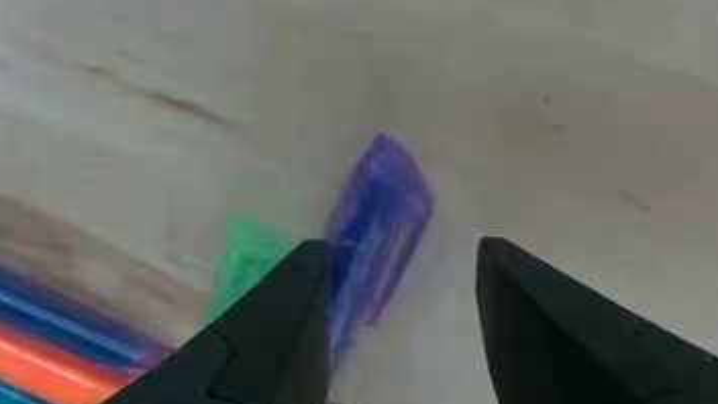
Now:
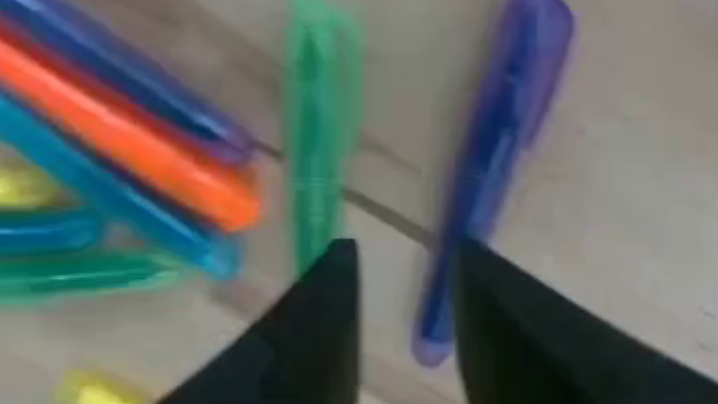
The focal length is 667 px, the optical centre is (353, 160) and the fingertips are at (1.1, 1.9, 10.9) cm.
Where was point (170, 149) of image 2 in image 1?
[85, 379]
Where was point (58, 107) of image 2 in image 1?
out of view
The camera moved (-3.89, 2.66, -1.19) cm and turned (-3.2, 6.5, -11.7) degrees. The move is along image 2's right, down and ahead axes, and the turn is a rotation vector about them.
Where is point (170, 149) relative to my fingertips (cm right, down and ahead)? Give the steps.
Same point in image 1: (85, 379)
Lens distortion: small
Corrected for the turn = (85, 379) rotated by (3.2, -6.5, 11.7) degrees = (-40, 281)
Parallax in x = -40 - 170 = -210 px
Pixels from centre = -40 - 353 = -393 px
Depth = (focal length · move right - pixels from centre · move ahead) / parallax = (667 · (-3.89) - (-393) · (-1.19)) / (-210) = (-2594.63 - 467.67) / (-210) = -3062.3 / (-210) = 14.6 cm
Right of the camera = (x - centre x) · depth / focal length = (170 - 353) · 14.6 / 667 = -4.0 cm
Down from the camera = (y - centre y) · depth / focal length = (149 - 160) · 14.6 / 667 = -0.2 cm
From the fingertips = (right, down, depth) - fingertips = (-4.0, -0.2, 14.6) - (1.1, 1.9, 10.9) = (-5.1, -2.1, 3.7) cm
Between the fingers? no
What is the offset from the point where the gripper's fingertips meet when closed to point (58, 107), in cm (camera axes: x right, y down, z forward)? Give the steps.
Same point in image 1: out of view, so can't triangulate
Depth ≈ 14.6 cm
Right of the camera = (x - centre x) · depth / focal length = (58 - 353) · 14.6 / 667 = -6.5 cm
Down from the camera = (y - centre y) · depth / focal length = (107 - 160) · 14.6 / 667 = -1.2 cm
From the fingertips = (right, down, depth) - fingertips = (-6.5, -1.2, 14.6) - (1.1, 1.9, 10.9) = (-7.6, -3.1, 3.7) cm
Between the fingers? no
